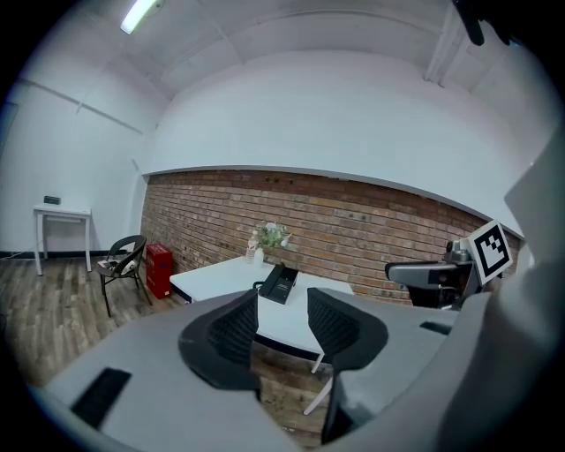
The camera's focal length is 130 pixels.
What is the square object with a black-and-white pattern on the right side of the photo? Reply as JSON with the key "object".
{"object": "fiducial marker"}

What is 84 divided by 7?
84 divided by 7 is 12.

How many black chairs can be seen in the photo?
There is one black chair.

What is the distance between the camera and the spot at pixel 279,283 (cm)?
55.0 cm.

Please tell me the depth of point 318,140 as seen from the camera. Give it in cm.
78.3 cm.

how far away is point 363,293 from the camera in this shot
Give it in cm.
77.7 cm.

Please report the distance between the lens and point 159,216. Give it in cm.
146.6 cm.

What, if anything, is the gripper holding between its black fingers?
The gripper isn't holding anything.

